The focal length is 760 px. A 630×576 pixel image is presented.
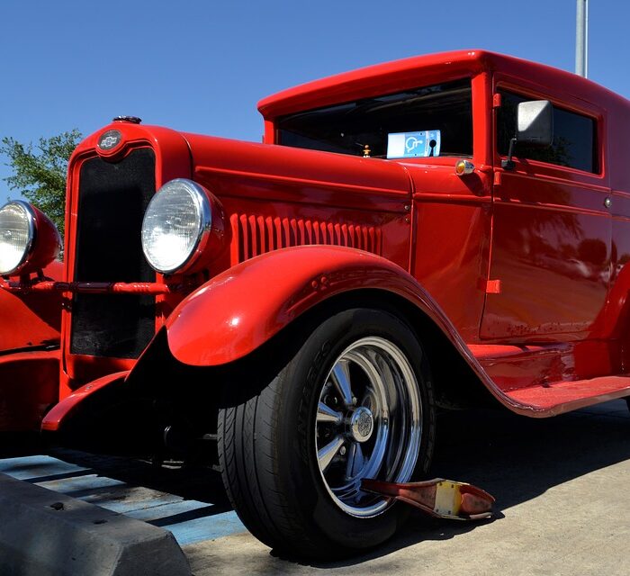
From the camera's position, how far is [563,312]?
4012mm

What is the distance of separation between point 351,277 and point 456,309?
128cm

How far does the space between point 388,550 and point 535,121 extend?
6.71ft

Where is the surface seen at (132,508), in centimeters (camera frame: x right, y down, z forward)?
(-70, 85, 293)

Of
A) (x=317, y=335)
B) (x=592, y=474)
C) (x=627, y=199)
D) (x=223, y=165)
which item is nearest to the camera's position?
(x=317, y=335)

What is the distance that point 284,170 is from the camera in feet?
9.89

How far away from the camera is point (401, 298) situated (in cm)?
268

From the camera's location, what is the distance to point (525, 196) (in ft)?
12.3

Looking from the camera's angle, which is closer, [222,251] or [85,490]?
[222,251]

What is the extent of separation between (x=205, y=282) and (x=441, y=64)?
5.82 ft

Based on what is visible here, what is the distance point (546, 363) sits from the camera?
12.6 feet

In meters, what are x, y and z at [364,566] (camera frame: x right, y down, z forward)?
(0.15, 0.84, 2.30)

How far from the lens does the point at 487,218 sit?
360cm

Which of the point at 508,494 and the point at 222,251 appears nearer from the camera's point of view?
the point at 222,251

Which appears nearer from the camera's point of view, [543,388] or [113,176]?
[113,176]

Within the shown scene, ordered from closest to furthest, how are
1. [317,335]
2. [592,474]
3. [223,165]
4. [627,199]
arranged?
[317,335]
[223,165]
[592,474]
[627,199]

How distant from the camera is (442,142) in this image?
12.1 feet

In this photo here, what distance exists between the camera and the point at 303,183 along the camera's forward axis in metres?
3.05

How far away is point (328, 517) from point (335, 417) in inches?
14.9

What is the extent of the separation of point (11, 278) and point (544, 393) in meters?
2.58

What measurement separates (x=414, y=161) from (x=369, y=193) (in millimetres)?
525

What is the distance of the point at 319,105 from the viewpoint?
161 inches

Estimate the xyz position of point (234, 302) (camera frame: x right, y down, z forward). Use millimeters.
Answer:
(-236, 43, 2221)
